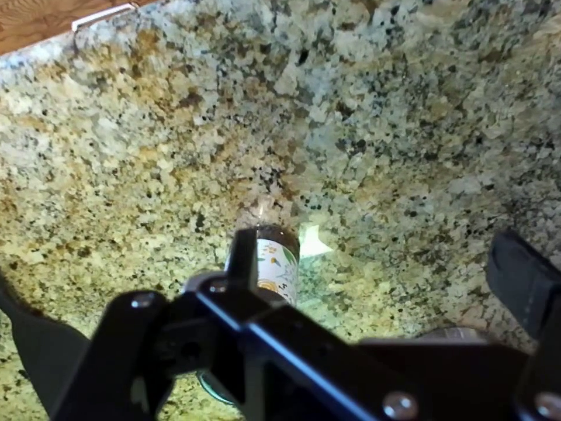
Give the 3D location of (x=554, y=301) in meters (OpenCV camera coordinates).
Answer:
(0.079, 0.026, 0.121)

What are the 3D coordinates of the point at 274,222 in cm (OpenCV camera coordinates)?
(-0.5, 1.1, 40.7)

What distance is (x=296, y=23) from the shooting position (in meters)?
0.32

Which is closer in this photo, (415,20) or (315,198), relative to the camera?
(415,20)

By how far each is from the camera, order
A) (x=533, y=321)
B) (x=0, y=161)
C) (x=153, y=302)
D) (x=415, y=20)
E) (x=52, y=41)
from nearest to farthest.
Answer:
1. (x=153, y=302)
2. (x=533, y=321)
3. (x=415, y=20)
4. (x=52, y=41)
5. (x=0, y=161)

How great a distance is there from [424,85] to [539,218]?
172 mm

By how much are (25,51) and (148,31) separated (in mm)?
105

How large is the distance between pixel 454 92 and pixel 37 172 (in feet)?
1.21

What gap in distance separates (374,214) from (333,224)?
39 millimetres

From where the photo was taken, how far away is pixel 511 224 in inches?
15.42

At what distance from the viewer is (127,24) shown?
33.2cm

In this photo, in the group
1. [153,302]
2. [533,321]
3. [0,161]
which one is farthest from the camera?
[0,161]

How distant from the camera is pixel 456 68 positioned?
0.33 meters

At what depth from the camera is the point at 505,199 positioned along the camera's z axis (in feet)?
1.25

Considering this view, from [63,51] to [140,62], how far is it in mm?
60

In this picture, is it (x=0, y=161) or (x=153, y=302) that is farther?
(x=0, y=161)

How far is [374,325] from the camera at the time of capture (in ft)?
1.52

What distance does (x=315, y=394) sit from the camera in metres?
0.08

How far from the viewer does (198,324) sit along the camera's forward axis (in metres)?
0.11

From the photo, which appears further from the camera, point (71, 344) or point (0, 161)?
point (71, 344)

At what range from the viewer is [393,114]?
0.35m

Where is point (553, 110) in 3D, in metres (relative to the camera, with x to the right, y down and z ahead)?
(0.220, -0.080, 0.338)

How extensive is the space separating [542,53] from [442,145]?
0.320 ft
